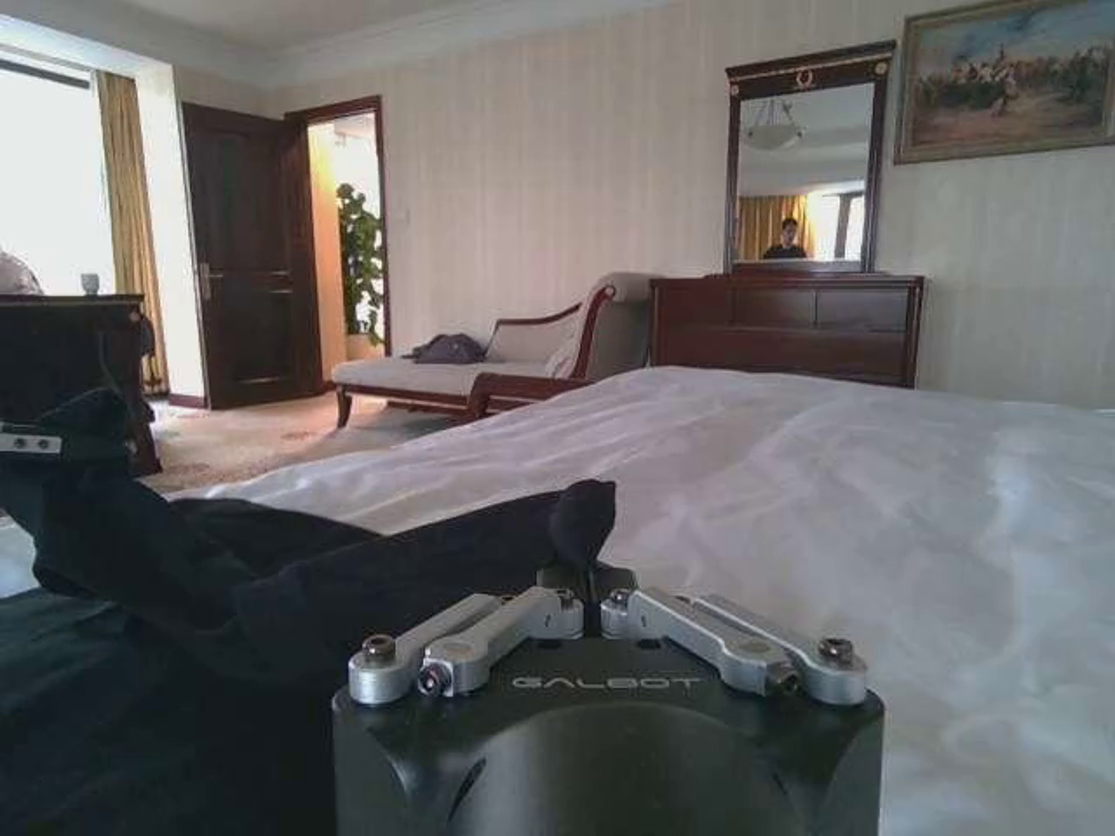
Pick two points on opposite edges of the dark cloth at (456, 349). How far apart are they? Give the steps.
Real span: about 45.4 cm
Edges: (413, 349), (483, 349)
Span in the image = 483 - 413 = 70 px
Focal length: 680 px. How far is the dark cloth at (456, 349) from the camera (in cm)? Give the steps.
Distance = focal length * real span / span in the image = 680 * 45.4 / 70 = 441.0 cm
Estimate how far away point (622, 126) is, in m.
3.68
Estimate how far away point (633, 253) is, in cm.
376.9
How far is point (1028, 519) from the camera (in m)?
0.60
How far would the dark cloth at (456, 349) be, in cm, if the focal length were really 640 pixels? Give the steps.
Distance = focal length * real span / span in the image = 640 * 45.4 / 70 = 415.1 cm
